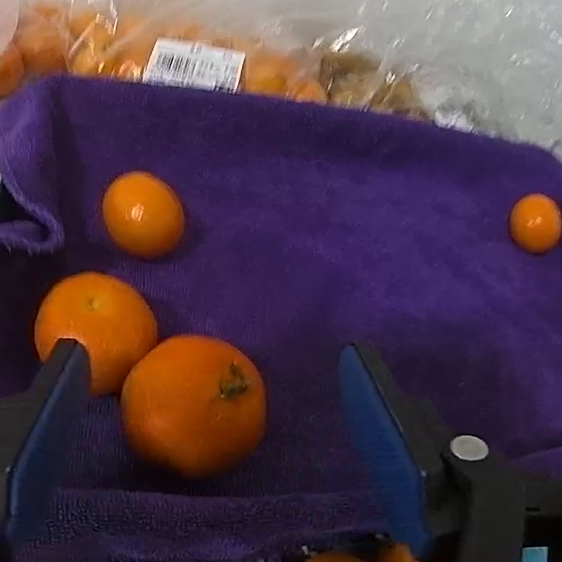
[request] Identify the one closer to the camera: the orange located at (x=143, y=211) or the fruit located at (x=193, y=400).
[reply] The fruit is closest.
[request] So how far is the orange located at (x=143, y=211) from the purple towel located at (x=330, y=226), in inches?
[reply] Best guess: 3.8in.
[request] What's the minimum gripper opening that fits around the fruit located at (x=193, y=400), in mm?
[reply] 39mm wide.
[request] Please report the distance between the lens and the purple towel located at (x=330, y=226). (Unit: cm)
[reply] Roughly 23.9cm.
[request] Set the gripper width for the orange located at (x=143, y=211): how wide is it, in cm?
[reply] 3.0cm or so.
